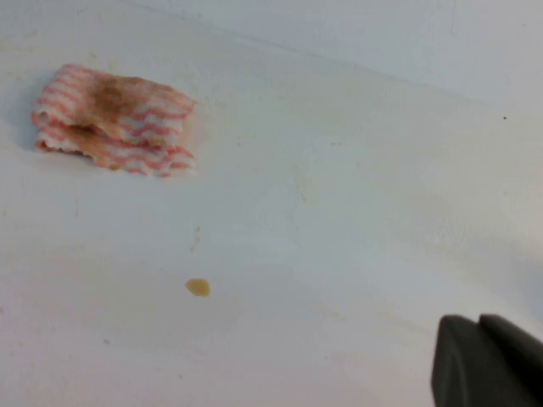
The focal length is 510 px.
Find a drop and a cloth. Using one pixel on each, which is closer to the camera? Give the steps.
Drop: pixel (197, 287), depth ≈ 30.5 cm
Cloth: pixel (113, 119), depth ≈ 38.8 cm
Comparison: 30.5 < 38.8
Answer: drop
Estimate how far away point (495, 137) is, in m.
0.532
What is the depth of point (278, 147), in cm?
43.2
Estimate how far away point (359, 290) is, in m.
0.333
